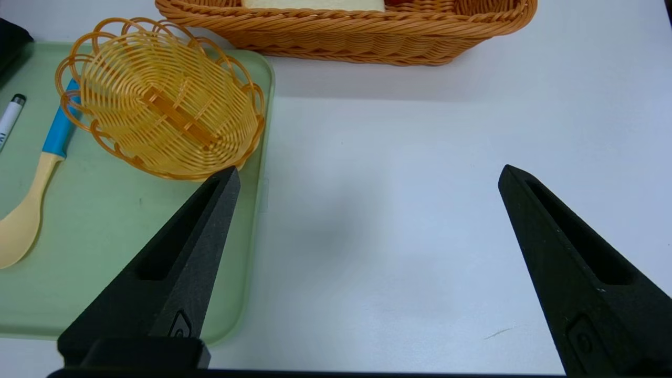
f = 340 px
From the viewpoint of this photo, the tray @ 203,217 is 9.8 cm away.
Of the spot at 363,105 and the spot at 391,259, the shallower in depth is the spot at 391,259.
In the real scene, the tray @ 203,217 and the spot at 391,259 are separated by 20.6 cm, point to point.
The spot at 285,163 and the spot at 115,62 are 17.5 cm apart.
Looking through the camera, the spot at 271,127 is about 31.9 cm away.
The estimated depth of the spot at 58,356 from the camera is 25.9 cm.
Measured from the camera, the spot at 115,62 is 30.1 cm away.
